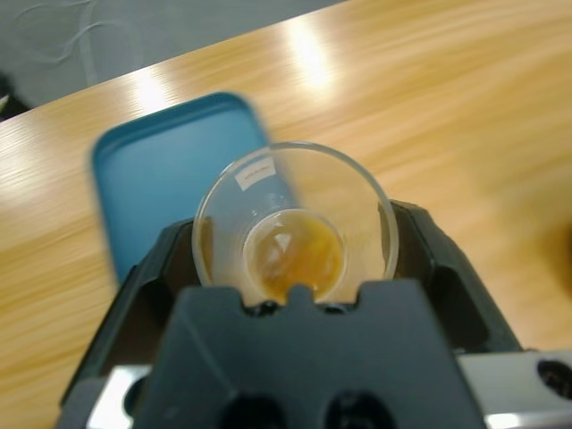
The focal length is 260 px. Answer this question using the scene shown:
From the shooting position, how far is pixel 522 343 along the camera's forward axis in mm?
204

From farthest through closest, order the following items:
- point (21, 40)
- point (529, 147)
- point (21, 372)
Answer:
1. point (21, 40)
2. point (529, 147)
3. point (21, 372)

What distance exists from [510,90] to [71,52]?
185.6cm

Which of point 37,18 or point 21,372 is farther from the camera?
point 37,18

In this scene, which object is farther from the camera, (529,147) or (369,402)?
(529,147)

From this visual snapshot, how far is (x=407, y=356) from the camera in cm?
4.5

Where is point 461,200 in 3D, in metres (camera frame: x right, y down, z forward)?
(0.153, -0.028, 0.238)

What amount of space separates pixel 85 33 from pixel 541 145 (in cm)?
193.8

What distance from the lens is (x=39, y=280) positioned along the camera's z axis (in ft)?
0.776

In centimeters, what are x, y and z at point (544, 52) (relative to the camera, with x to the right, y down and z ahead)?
(28.1, -19.9, 28.1)

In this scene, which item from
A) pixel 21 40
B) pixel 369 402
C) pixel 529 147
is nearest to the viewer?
pixel 369 402

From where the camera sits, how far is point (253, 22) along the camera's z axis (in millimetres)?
1284

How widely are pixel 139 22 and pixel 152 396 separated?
1.838 metres

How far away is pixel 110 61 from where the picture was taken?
49.86 inches

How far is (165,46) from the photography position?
4.164 feet

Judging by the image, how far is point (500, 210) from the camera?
234 millimetres

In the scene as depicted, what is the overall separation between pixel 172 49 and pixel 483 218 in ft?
5.022

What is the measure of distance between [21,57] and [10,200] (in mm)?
1797

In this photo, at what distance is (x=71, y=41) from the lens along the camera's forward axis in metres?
1.319

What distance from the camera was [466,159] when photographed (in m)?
0.249

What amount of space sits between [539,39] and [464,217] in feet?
0.813

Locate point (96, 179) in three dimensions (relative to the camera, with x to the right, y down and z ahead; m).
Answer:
(-0.190, -0.051, 0.258)

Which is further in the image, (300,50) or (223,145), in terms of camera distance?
(300,50)
